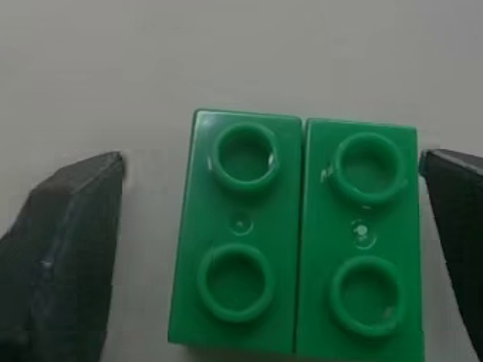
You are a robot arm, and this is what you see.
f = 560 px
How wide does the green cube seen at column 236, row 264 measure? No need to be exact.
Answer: 18 mm
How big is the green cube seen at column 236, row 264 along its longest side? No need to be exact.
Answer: 35 mm
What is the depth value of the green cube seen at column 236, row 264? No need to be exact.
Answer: 83 mm
